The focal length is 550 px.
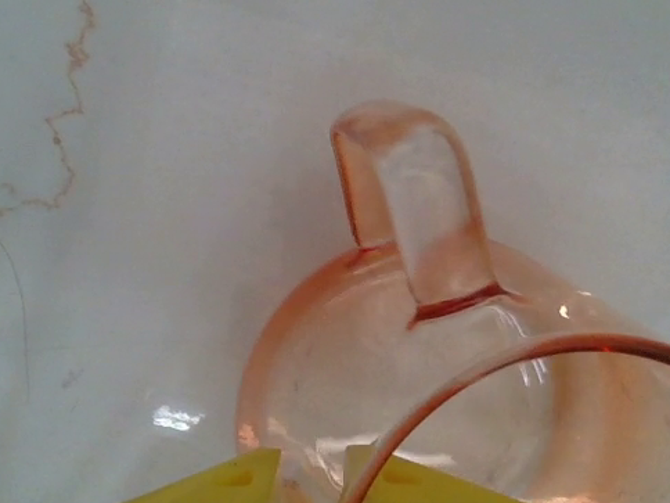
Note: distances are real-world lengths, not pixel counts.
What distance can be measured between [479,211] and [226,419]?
0.321ft

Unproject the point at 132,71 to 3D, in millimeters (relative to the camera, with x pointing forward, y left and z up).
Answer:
(155, 58, 52)

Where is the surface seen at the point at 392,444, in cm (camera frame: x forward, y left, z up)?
(15.8, -1.7, -5.7)

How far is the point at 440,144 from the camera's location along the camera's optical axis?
159 millimetres

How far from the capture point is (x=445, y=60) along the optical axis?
0.519 ft

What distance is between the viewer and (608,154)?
0.530ft

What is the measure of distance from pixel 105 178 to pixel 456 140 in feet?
0.335

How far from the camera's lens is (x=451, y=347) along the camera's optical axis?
16.1 centimetres

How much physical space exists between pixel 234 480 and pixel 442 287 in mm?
97

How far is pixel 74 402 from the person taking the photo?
0.529ft

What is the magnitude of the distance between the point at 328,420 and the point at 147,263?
0.072 m

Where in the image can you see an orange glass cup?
(475, 384)

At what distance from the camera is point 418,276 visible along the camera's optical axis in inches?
6.28

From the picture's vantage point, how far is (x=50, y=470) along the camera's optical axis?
0.162 metres

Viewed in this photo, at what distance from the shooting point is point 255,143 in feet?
0.517
